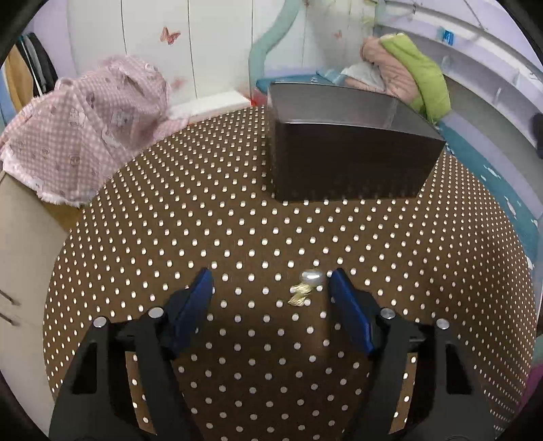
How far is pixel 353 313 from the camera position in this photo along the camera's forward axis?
0.08 metres

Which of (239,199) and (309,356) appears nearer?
(309,356)

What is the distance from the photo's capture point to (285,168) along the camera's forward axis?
5.39 inches

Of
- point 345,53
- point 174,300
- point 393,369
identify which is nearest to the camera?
point 393,369

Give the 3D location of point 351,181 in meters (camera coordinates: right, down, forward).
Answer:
(0.060, -0.028, 0.148)

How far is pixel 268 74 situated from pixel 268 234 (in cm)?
147.3

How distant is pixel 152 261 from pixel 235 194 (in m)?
0.08

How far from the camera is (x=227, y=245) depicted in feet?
0.45

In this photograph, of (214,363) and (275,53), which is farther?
(275,53)

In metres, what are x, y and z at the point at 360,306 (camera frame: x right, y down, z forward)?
(0.038, 0.038, 0.077)

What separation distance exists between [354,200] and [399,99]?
0.453ft

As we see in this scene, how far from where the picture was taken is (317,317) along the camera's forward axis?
10.8 cm

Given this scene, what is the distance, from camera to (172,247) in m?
0.14

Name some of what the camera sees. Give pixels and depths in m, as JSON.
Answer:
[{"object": "single earring", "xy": [305, 287], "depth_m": 0.119}, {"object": "dotted tablecloth", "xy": [210, 217], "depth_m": 0.152}]

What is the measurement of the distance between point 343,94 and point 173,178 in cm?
17.5

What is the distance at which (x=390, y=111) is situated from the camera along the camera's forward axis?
13.5 cm

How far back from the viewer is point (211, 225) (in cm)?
14.8

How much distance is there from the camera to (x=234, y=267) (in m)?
0.13
